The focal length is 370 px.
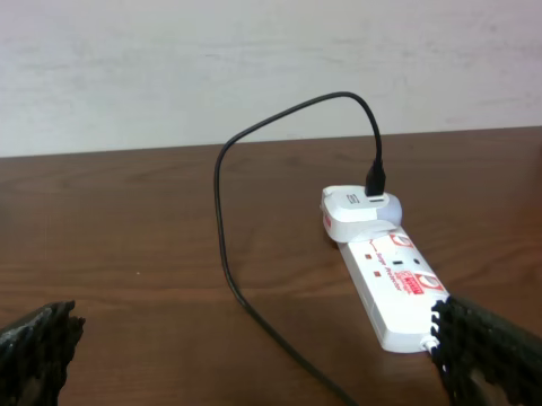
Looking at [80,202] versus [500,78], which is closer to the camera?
[80,202]

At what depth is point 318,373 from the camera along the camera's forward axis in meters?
0.255

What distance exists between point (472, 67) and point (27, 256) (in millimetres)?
667

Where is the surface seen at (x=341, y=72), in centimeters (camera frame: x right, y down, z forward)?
(10.7, -20.0, 56.7)

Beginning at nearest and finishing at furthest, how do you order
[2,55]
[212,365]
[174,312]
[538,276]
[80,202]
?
1. [212,365]
2. [174,312]
3. [538,276]
4. [80,202]
5. [2,55]

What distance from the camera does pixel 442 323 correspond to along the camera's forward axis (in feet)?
0.297

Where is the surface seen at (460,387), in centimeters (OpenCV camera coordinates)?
(4.2, 4.1, 8.4)

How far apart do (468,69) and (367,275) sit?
451 millimetres

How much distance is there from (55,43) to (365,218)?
0.489m

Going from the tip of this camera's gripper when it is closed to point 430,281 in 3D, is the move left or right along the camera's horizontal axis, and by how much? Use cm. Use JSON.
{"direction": "right", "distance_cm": 13.0}

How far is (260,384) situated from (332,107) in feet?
1.491

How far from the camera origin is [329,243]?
379 mm

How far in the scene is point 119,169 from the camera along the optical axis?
1.769ft

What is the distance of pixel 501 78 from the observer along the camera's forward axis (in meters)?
0.600

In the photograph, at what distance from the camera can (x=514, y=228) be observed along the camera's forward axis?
0.407m

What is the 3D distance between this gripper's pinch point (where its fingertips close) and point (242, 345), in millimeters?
197

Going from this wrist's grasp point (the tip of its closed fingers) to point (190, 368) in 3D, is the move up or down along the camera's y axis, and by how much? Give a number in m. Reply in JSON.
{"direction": "down", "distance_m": 0.085}

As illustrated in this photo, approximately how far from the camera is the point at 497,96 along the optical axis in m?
0.615

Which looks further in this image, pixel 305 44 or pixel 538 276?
pixel 305 44

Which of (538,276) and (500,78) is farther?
(500,78)

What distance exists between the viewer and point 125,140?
23.05 inches

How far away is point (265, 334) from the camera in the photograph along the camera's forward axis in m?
0.286

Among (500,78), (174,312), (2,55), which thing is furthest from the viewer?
(500,78)

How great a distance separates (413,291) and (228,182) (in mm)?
284

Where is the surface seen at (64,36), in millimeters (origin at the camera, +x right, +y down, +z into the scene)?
(-293, -237, 497)

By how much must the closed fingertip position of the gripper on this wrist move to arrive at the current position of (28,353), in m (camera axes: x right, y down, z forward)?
(-0.046, -0.002, -0.019)

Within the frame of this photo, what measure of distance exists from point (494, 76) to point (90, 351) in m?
0.667
